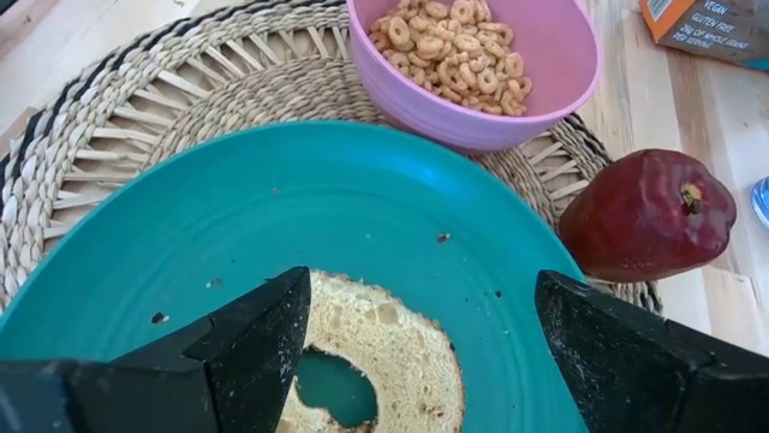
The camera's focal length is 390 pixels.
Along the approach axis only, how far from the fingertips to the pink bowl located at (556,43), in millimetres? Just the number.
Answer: 181
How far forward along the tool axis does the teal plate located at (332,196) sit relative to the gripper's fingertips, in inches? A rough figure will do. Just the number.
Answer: 4
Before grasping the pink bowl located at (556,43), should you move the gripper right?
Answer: Yes.
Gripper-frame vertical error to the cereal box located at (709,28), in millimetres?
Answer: 93 up
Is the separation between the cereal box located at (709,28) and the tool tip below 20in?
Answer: Yes.
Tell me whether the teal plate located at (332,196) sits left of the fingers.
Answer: Yes.
